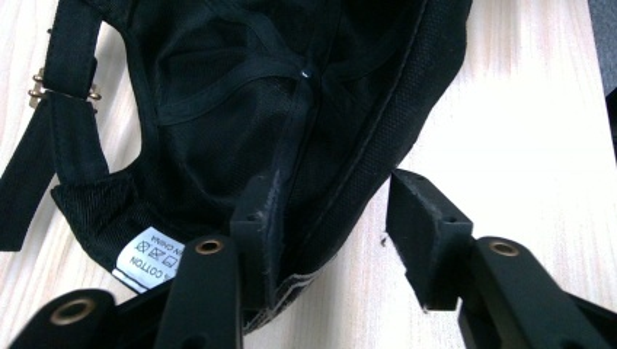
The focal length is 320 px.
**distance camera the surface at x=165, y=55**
around 19 centimeters

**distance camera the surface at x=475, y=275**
around 7 centimeters

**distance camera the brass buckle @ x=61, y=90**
around 14 centimeters

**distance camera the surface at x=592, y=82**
around 18 centimeters

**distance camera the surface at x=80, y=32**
around 15 centimeters

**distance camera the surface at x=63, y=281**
around 16 centimeters

